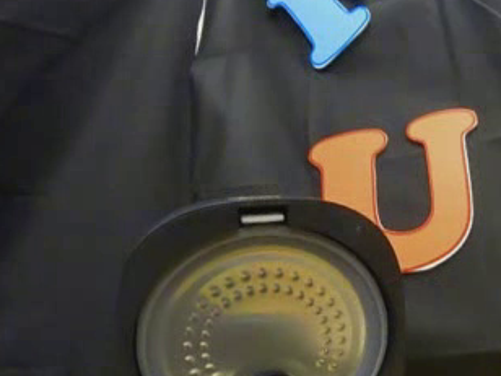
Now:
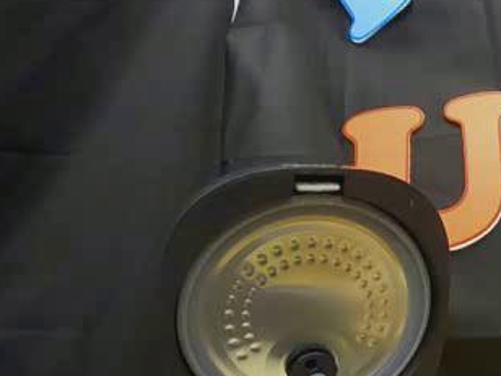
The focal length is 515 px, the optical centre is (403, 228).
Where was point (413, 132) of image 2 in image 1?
[378, 155]
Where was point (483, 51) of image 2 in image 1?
[442, 68]
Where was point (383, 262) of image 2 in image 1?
[335, 288]
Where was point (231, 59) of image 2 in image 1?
[196, 91]
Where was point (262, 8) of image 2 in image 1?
[224, 39]
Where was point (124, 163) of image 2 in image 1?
[97, 199]
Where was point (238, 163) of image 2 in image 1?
[202, 196]
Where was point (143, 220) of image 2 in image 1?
[120, 254]
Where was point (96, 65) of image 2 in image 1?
[64, 103]
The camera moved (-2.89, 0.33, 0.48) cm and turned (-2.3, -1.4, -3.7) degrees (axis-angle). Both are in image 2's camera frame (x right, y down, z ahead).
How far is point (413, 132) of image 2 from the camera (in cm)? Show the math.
Same point in image 1: (378, 155)
Lens distortion: too large to triangulate
Estimated depth ≈ 83.2 cm
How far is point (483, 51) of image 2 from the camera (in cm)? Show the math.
Same point in image 1: (442, 68)
Lens distortion: too large to triangulate
Estimated depth ≈ 79.7 cm
